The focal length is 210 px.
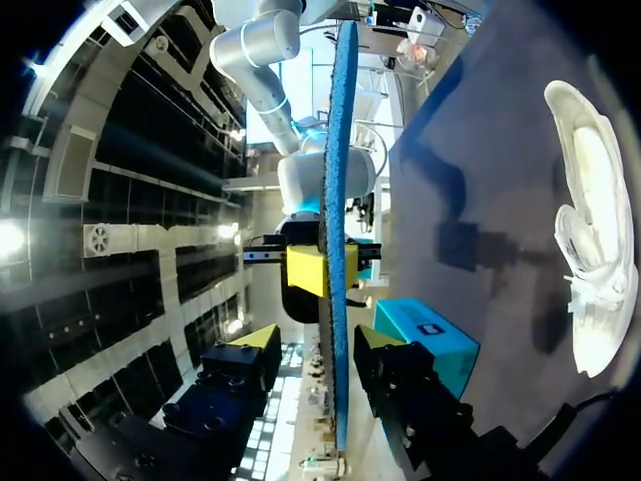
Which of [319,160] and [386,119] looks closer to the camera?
[319,160]

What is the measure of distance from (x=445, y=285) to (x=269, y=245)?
0.466 meters

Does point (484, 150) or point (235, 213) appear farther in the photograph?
point (235, 213)

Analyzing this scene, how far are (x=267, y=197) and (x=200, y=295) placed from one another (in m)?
4.002

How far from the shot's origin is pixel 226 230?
6.785m

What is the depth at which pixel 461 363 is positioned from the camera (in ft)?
0.968

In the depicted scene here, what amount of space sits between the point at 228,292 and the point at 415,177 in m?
7.579

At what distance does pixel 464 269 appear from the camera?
1.273 feet

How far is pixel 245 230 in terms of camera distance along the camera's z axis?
7414 mm

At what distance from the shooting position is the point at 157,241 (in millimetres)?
3864

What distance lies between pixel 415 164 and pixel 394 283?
0.498 meters

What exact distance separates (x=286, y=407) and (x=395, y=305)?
7.662 meters

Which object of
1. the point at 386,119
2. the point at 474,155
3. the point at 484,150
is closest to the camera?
the point at 484,150

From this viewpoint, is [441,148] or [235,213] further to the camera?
[235,213]

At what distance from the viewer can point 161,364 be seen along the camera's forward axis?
3628mm

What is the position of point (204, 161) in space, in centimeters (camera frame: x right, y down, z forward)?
(-322.5, -237.6, 505.4)

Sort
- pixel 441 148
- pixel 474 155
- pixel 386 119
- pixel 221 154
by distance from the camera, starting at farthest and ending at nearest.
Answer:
1. pixel 221 154
2. pixel 386 119
3. pixel 441 148
4. pixel 474 155

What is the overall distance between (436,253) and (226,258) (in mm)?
7303

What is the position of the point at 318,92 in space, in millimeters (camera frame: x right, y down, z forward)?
(6, -2513, 2828)

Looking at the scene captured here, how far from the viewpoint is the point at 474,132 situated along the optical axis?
30.8cm

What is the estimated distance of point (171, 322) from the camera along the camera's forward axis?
4270 millimetres

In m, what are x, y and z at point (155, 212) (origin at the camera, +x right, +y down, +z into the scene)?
(-3.676, -0.739, 3.711)

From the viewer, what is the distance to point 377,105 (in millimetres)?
2865
